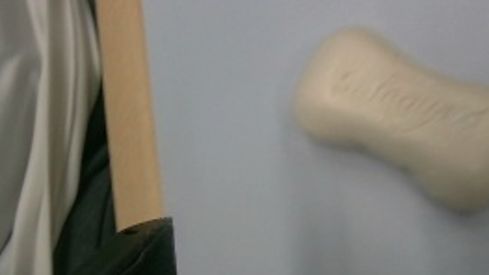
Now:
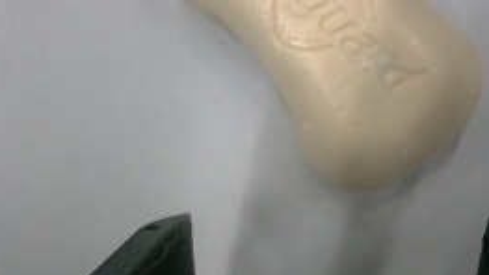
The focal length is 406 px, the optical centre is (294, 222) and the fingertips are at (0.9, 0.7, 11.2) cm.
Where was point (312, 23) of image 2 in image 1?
[411, 114]
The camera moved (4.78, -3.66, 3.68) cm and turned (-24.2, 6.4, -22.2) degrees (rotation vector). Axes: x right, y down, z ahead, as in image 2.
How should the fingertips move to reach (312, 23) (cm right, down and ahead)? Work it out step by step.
Match in image 1: (411, 114)
Lens distortion: small
Corrected for the turn = (411, 114) rotated by (24.2, -6.4, 22.2) degrees = (456, -35)
Parallax in x = 456 - 312 = 144 px
Pixels from centre = 456 - 294 = 162 px
Depth = (focal length * move right - pixels from centre * move ahead) / parallax = (406 * 4.78 - 162 * 3.68) / 144 = (1940.68 - 596.16) / 144 = 1344.52 / 144 = 9.3 cm
Right of the camera = (x - centre x) * depth / focal length = (312 - 294) * 9.3 / 406 = 0.4 cm
Down from the camera = (y - centre y) * depth / focal length = (23 - 222) * 9.3 / 406 = -4.6 cm
From the fingertips = (right, down, depth) - fingertips = (0.4, -4.6, 9.3) - (0.9, 0.7, 11.2) = (-0.5, -5.3, -1.9) cm
Between the fingers? no
